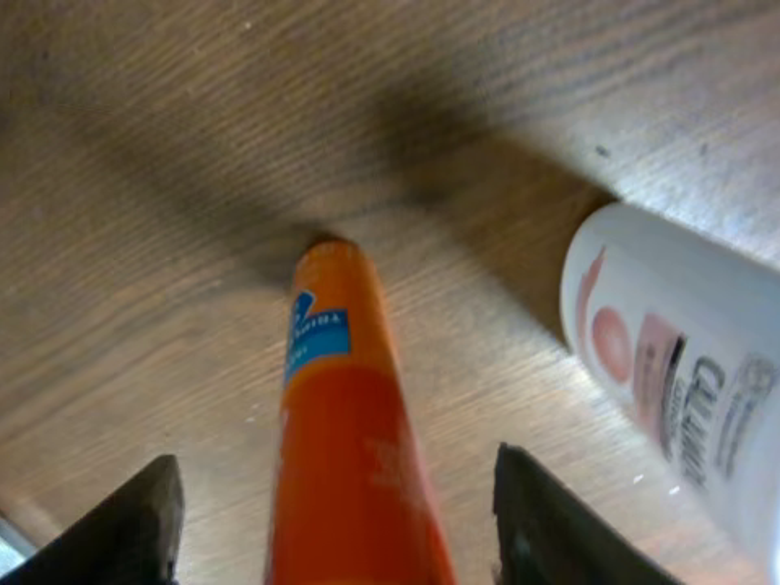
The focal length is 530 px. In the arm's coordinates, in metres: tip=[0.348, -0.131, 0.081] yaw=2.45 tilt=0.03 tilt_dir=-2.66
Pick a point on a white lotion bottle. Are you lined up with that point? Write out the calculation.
White lotion bottle: pixel (706, 338)
Spot straight below the gripper: (315, 287)
Gap right in the image: about 0.082 m
Gap up in the image: about 0.017 m (measured parallel to the ground, though from here the point appears below the landing spot)
Image right, in the arm's axes = (cos(yaw), sin(yaw)) = (cos(2.45), sin(2.45)) = (-0.770, 0.638)
Image up, in the arm's axes = (-sin(yaw), cos(yaw)) = (-0.638, -0.770)
Move = gap right * image right + gap up * image up = 0.082 * (-0.770, 0.638) + 0.017 * (-0.638, -0.770) = (-0.074, 0.039) m
Goal = tip + move = (0.348, -0.131) + (-0.074, 0.039) = (0.274, -0.092) m
Length of the move = sqrt((-0.074)^2 + 0.039^2) = 0.084 m
Lined up (within 0.02 m)? 0.084 >= 0.02, so no
